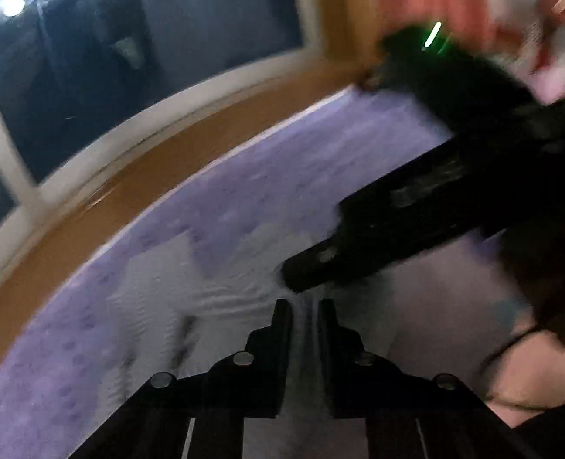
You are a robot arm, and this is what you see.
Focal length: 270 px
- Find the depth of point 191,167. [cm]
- 41.4cm
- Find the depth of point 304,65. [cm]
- 55.2cm
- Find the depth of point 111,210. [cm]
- 34.5cm
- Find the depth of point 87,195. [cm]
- 32.3cm
